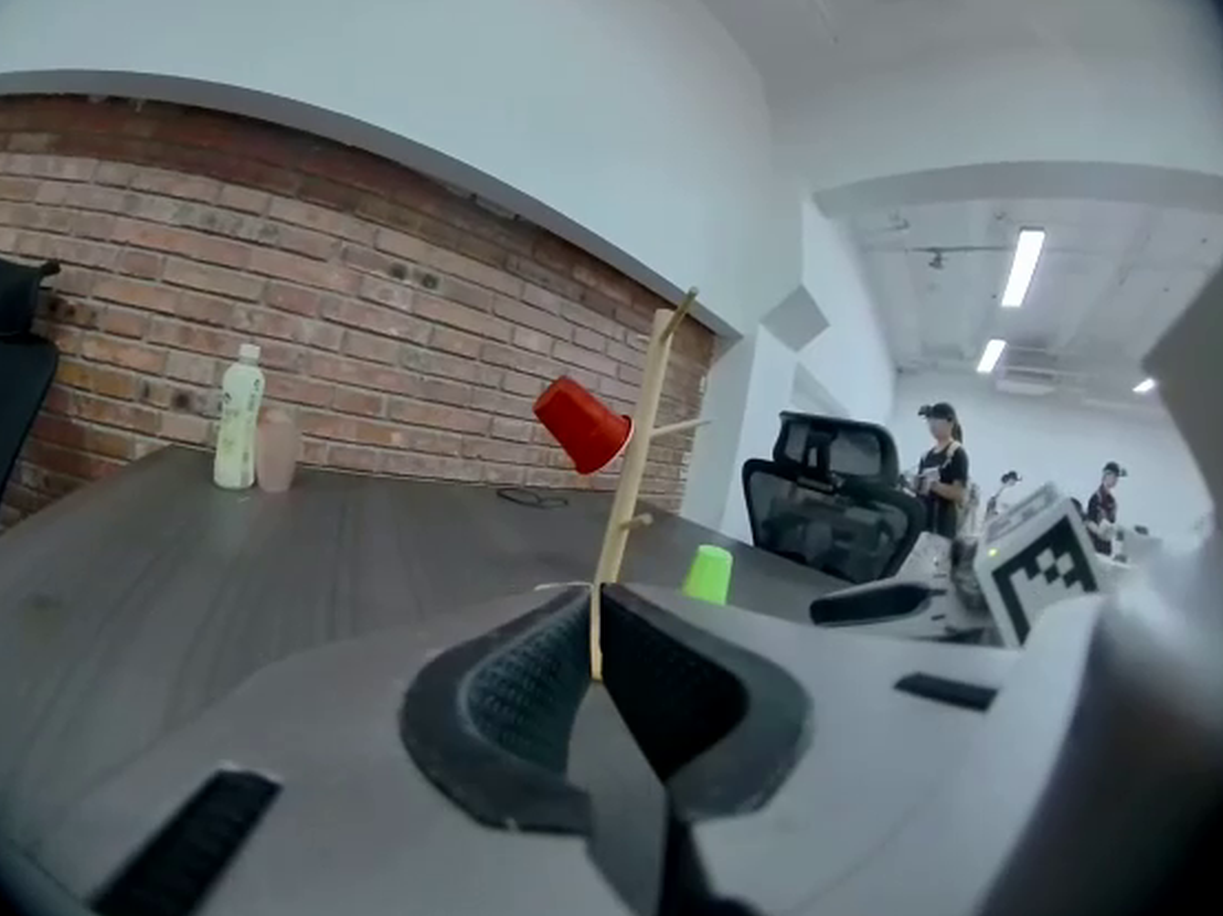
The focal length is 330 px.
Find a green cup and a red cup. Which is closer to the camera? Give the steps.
Green cup: pixel (709, 574), depth ≈ 39.6 cm
Red cup: pixel (577, 420), depth ≈ 28.6 cm
Comparison: 28.6 < 39.6
Answer: red cup
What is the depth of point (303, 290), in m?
0.530
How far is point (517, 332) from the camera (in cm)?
82.6
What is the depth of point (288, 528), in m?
0.331
